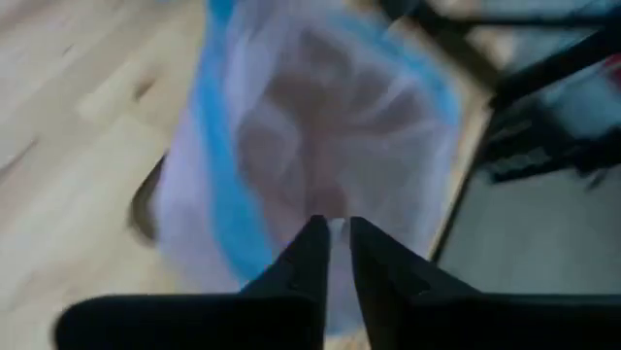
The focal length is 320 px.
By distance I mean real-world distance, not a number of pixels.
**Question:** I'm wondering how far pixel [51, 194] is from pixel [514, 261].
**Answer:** 190.5 centimetres.

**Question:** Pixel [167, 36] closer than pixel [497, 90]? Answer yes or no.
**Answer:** Yes.

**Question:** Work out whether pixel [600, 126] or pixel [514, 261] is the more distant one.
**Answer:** Pixel [514, 261].

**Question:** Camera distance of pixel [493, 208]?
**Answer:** 165.7 centimetres.

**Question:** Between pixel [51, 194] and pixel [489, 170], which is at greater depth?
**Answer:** Pixel [489, 170].

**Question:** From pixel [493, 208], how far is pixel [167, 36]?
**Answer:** 171.9 centimetres.

